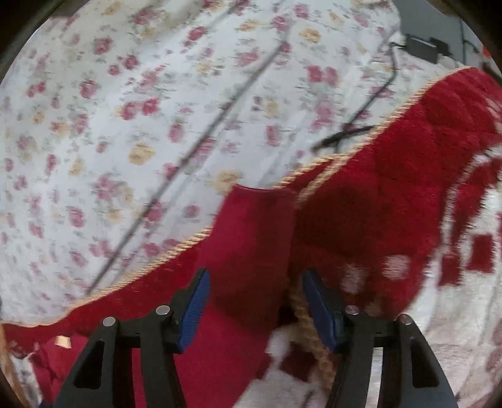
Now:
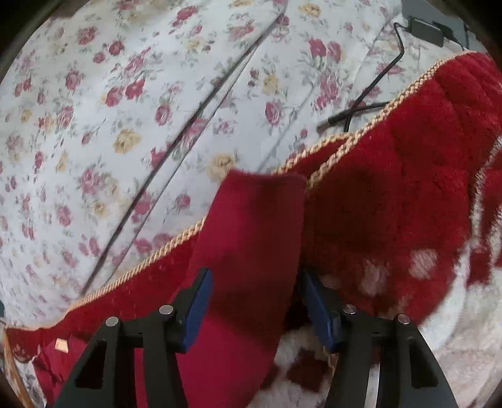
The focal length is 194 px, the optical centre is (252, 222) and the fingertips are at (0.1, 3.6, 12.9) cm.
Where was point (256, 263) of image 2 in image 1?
[253, 265]
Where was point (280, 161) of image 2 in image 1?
[277, 178]
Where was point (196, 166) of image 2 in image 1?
[204, 181]
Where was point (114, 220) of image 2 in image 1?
[126, 225]
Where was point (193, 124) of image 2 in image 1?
[203, 143]
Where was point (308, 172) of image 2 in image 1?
[300, 188]
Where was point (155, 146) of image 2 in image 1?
[167, 161]
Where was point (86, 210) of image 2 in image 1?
[98, 214]
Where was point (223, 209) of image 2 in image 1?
[226, 219]
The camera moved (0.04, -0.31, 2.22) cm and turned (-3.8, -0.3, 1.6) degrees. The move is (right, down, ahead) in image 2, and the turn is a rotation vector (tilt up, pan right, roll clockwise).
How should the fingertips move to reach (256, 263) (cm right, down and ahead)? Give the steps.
Match in image 1: (253, 265)
Lens distortion: small
Corrected for the turn = (253, 265) rotated by (3.8, 0.3, -1.6) degrees = (255, 252)
Parallax in y = 252 - 263 = -11 px
Pixels from centre = 252 - 222 = 30 px
Depth = (focal length · move down - pixels from centre · move ahead) / parallax = (194 · (-0.31) - 30 · 2.22) / (-11) = (-60.14 - 66.6) / (-11) = -126.74 / (-11) = 11.5 cm
Right of the camera = (x - centre x) · depth / focal length = (256 - 252) · 11.5 / 194 = 0.2 cm
Down from the camera = (y - centre y) · depth / focal length = (263 - 222) · 11.5 / 194 = 2.4 cm
Offset = (right, down, depth) - fingertips = (0.2, 2.4, 11.5) - (0.1, 3.6, 12.9) = (0.1, -1.2, -1.4) cm
Between the fingers? maybe
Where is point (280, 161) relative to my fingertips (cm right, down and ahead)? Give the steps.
Match in image 1: (277, 178)
Lens distortion: small
Corrected for the turn = (277, 178) rotated by (3.8, 0.3, -1.6) degrees = (277, 163)
Parallax in x = 277 - 280 = -3 px, too small to triangulate
Estimated depth ≈ 16.5 cm
Right of the camera ≈ 2.4 cm
Down from the camera ≈ -5.4 cm
Offset = (right, down, depth) - fingertips = (2.4, -5.4, 16.5) - (0.1, 3.6, 12.9) = (2.3, -9.0, 3.6) cm
Between the fingers? no
